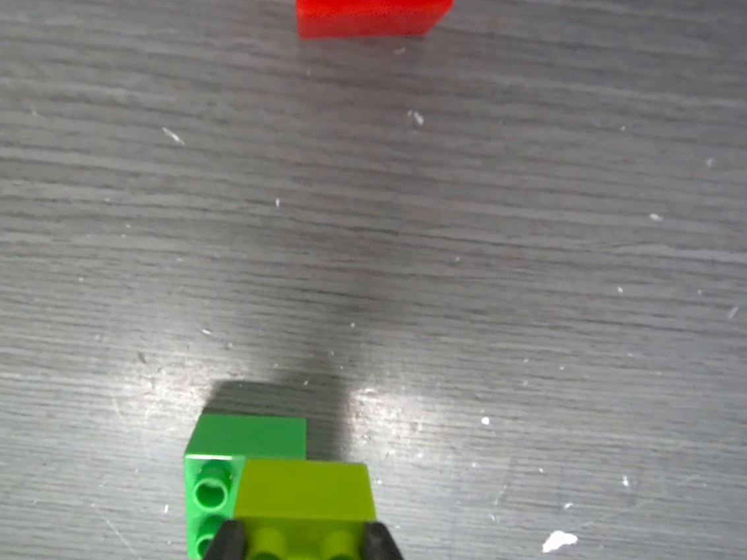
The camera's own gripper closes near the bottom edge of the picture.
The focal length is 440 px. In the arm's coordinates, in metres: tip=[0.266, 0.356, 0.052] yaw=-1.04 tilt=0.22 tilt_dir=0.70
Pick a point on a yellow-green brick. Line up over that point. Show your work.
Yellow-green brick: pixel (305, 502)
Where the gripper would land: (319, 543)
Offset right in the picture ≈ -0.004 m
Offset up in the picture ≈ 0.006 m
Picture right, in the arm's axes = (cos(yaw), sin(yaw)) = (cos(-1.04), sin(-1.04)) = (0.506, -0.862)
Picture up, in the arm's axes = (-sin(yaw), cos(yaw)) = (0.862, 0.506)
Move = offset right × picture right + offset up × picture up = -0.004 × (0.506, -0.862) + 0.006 × (0.862, 0.506) = (0.003, 0.006) m
New position = tip + move = (0.266, 0.356) + (0.003, 0.006) = (0.269, 0.362) m
Distance to move = √(0.003² + 0.006²) = 0.007 m
Lined up already (within 0.02 m)? 0.007 < 0.02, so yes
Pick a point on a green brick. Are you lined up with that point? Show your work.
Green brick: pixel (226, 439)
Where the gripper would land: (319, 543)
Offset right in the picture ≈ -0.026 m
Offset up in the picture ≈ 0.006 m
Picture right, in the arm's axes = (cos(yaw), sin(yaw)) = (cos(-1.04), sin(-1.04)) = (0.506, -0.862)
Picture up, in the arm's axes = (-sin(yaw), cos(yaw)) = (0.862, 0.506)
Move = offset right × picture right + offset up × picture up = -0.026 × (0.506, -0.862) + 0.006 × (0.862, 0.506) = (-0.008, 0.025) m
New position = tip + move = (0.266, 0.356) + (-0.008, 0.025) = (0.258, 0.381) m
Distance to move = √((-0.008)² + 0.025²) = 0.026 m
Lined up (within 0.02 m)? 0.026 ≥ 0.02, so no
